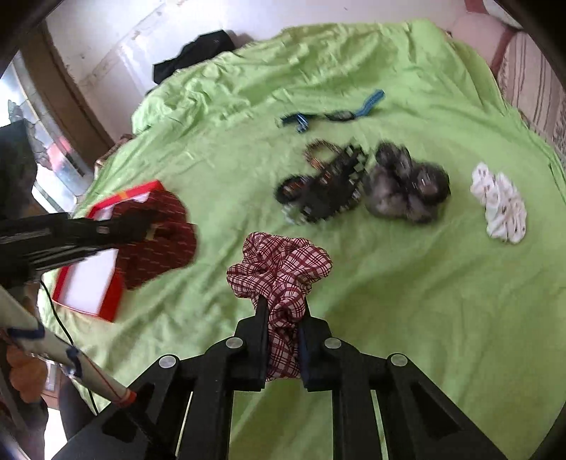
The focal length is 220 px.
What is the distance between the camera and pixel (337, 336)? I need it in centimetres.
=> About 15.1 cm.
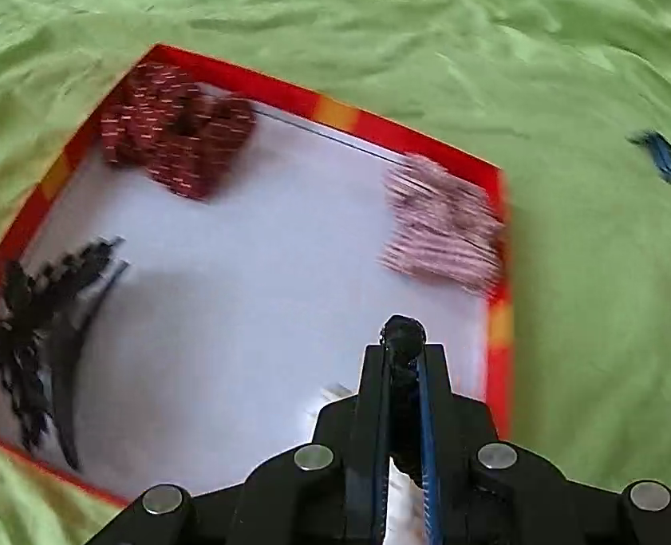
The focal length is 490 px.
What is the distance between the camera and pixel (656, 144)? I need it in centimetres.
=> About 44.2 cm.
